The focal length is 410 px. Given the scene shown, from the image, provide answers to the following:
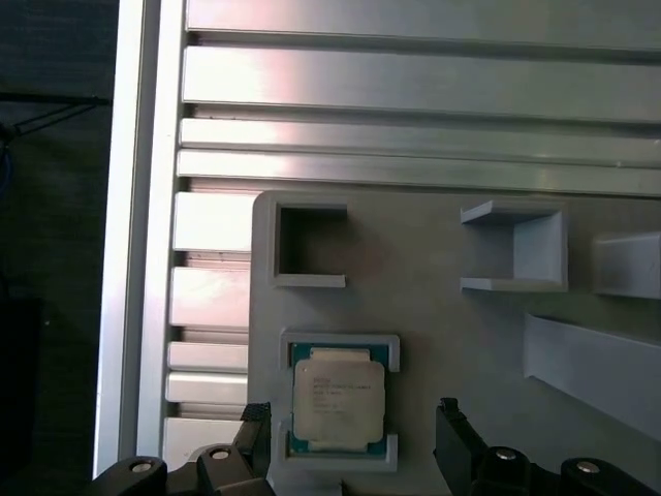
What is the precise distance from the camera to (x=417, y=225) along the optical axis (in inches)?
8.32

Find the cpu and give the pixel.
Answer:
(339, 399)

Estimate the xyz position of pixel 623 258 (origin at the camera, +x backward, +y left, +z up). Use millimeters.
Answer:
(-191, -139, -3)

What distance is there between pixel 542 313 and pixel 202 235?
0.598 feet

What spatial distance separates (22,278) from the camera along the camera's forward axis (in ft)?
3.53

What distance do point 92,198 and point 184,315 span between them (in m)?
1.05

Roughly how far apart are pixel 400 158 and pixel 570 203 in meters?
0.09

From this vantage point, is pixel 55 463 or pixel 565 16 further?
pixel 55 463

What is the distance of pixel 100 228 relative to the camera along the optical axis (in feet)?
3.56

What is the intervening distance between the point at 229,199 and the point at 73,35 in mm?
1247

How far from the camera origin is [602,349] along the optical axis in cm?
15.4

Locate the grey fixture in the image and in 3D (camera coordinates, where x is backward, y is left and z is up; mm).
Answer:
(434, 341), at (-209, -54, -46)

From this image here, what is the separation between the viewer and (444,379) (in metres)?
0.21

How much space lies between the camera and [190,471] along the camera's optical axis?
0.10 m

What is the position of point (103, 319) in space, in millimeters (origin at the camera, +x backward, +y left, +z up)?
(-217, 120, -36)

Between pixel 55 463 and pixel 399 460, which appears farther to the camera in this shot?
pixel 55 463

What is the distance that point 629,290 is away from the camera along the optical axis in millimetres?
187

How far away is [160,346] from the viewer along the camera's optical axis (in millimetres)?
217
